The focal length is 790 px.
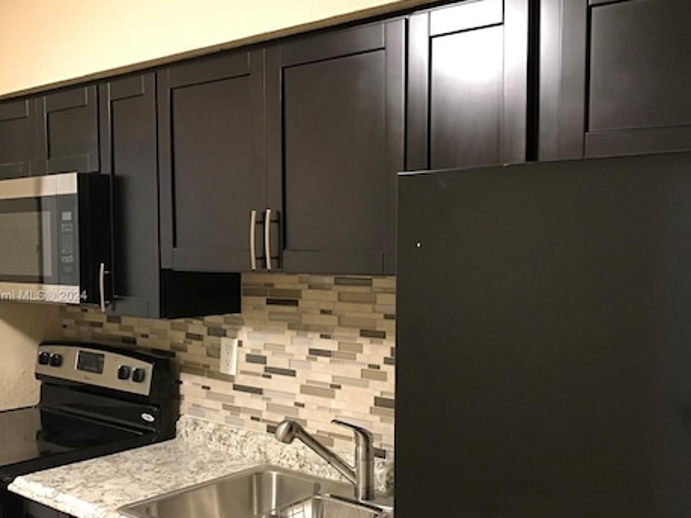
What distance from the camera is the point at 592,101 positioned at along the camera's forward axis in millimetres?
1384

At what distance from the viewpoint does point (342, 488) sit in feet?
7.09

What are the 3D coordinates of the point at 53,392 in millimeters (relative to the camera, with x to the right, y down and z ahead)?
(-1091, 500, 2978)

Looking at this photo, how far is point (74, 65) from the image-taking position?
243 centimetres

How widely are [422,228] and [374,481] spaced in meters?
1.12

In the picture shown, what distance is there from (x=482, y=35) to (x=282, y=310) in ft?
3.71

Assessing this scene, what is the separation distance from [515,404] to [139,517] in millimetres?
1214

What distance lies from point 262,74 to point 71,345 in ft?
4.82

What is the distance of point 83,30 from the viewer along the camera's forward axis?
241 cm

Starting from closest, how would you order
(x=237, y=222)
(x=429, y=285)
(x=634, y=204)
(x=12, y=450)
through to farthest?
(x=634, y=204) < (x=429, y=285) < (x=237, y=222) < (x=12, y=450)

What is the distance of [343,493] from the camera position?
2.13m

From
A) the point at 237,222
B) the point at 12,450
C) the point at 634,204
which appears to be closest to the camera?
the point at 634,204

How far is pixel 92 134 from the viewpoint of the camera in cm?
243

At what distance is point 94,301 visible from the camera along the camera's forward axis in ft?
7.86

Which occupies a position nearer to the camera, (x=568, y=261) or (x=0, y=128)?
(x=568, y=261)

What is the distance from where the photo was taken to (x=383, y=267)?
1681 millimetres

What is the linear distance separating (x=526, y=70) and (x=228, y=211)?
0.88m

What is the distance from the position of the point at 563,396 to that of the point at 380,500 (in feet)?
3.86

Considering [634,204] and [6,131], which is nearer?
[634,204]

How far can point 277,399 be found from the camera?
239 cm

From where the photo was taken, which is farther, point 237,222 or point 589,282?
point 237,222

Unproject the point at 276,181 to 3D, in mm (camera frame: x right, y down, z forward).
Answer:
(-165, -184, 1906)

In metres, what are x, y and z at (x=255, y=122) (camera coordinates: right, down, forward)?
(-0.22, -0.33, 1.96)
